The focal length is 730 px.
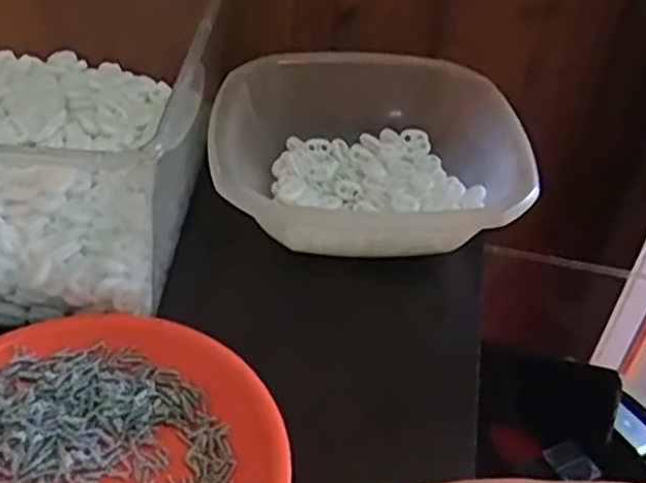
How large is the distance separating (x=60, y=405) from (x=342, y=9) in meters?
0.41

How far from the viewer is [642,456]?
2.181ft

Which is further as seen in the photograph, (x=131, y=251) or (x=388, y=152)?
(x=388, y=152)

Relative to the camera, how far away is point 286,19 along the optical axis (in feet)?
2.09

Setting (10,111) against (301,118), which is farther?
(301,118)

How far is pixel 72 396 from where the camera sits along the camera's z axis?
0.39 metres

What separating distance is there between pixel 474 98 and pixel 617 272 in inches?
11.61

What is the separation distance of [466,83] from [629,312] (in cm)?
36.8

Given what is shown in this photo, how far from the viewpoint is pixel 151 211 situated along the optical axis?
442 millimetres

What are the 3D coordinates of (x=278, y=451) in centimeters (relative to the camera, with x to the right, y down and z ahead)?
(-2.2, 10.3, 35.9)

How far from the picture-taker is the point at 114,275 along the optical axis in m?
0.41

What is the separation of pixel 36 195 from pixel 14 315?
0.244 feet

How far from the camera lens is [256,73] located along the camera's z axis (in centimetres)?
54.1

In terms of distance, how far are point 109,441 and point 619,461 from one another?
1.612 feet

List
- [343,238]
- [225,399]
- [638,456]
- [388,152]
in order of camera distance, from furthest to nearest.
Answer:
[638,456] → [388,152] → [343,238] → [225,399]

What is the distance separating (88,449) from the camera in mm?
368

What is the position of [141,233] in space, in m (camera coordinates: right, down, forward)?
(-0.107, -0.005, 0.430)

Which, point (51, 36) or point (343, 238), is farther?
point (51, 36)

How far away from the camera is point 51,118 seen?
0.50 metres

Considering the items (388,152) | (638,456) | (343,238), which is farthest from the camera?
(638,456)

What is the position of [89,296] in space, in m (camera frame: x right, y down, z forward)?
(-0.129, 0.031, 0.407)

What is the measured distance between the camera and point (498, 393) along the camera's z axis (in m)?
0.71

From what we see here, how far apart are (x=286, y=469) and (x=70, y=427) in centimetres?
11.5
